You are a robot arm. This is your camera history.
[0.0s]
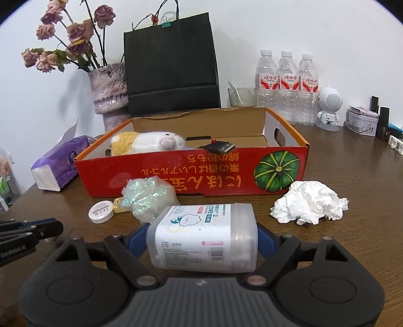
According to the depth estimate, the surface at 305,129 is 46 cm from the camera.
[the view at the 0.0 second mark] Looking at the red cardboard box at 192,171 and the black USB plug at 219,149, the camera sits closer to the black USB plug.
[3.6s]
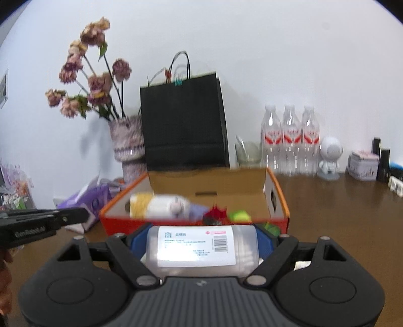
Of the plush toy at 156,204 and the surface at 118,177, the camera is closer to the plush toy at 156,204.
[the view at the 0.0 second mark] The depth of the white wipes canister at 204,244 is 11 cm.
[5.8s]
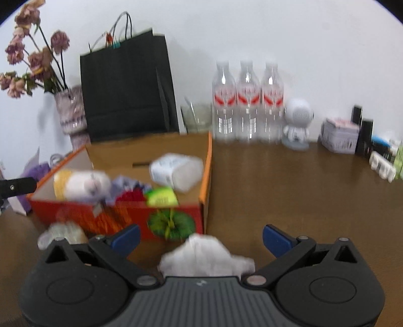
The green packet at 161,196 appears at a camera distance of 28 cm.
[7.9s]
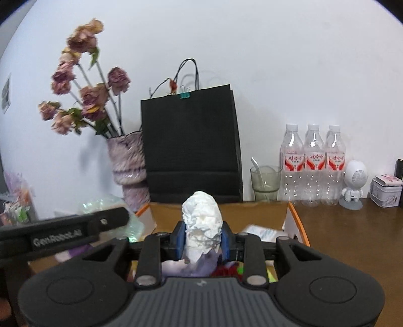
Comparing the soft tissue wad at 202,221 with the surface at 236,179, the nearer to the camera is the soft tissue wad at 202,221.
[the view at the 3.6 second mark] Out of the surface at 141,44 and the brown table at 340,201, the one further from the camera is the surface at 141,44.
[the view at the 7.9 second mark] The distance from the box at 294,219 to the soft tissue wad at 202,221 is 26 cm.
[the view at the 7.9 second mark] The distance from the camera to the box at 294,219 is 31 cm.
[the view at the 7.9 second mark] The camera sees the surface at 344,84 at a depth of 36 cm.
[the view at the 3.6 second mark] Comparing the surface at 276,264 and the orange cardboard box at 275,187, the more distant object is the orange cardboard box at 275,187.
